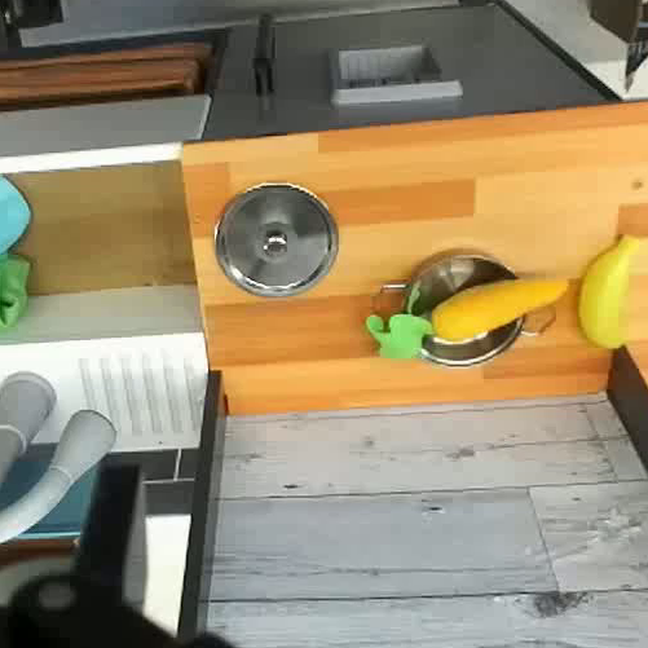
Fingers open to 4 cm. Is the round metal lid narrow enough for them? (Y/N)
N
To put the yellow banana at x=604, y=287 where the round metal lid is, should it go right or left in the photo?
left
